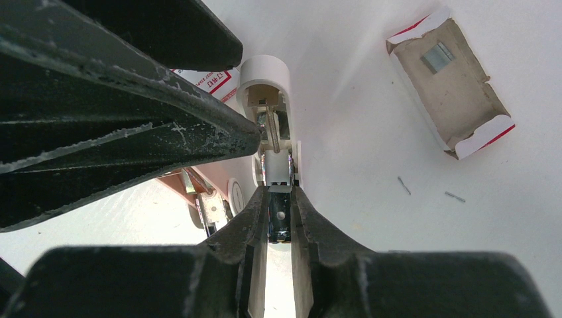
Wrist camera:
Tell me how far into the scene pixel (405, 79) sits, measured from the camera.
17.0 cm
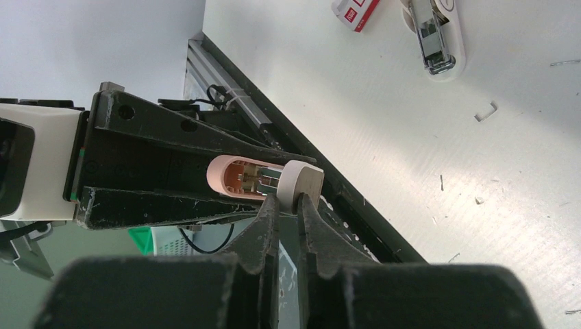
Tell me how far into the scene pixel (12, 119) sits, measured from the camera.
13.4 cm
